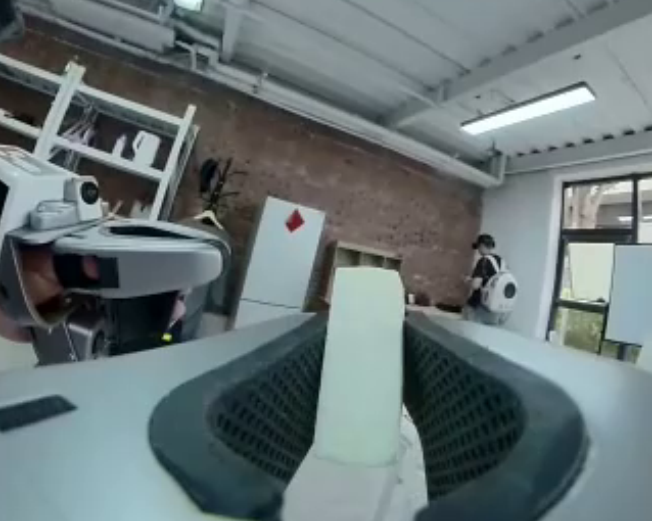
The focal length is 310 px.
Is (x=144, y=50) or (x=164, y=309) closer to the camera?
(x=164, y=309)

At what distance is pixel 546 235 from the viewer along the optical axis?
328.1 centimetres

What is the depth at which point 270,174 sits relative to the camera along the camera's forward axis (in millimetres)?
3102

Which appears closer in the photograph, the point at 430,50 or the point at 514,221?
the point at 430,50

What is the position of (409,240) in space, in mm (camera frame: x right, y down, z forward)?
(1038, -230, 3802)

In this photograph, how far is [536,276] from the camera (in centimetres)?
338.7

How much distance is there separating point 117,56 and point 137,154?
1.31m

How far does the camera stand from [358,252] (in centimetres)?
348.6

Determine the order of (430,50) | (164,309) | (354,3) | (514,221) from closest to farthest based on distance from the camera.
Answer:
(164,309), (354,3), (430,50), (514,221)

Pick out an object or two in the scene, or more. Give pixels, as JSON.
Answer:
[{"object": "food", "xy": [368, 364]}]

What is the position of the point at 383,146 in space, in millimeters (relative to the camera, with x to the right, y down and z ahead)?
(681, -1361, 3502)

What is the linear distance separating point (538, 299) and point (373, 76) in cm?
323.9

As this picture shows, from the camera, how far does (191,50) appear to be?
7.303 ft

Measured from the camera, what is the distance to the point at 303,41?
2.26 meters

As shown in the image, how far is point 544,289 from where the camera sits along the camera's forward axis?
3.30 m

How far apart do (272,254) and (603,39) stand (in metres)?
2.81

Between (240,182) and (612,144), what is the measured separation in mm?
4031

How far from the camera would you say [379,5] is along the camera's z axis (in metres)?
1.61
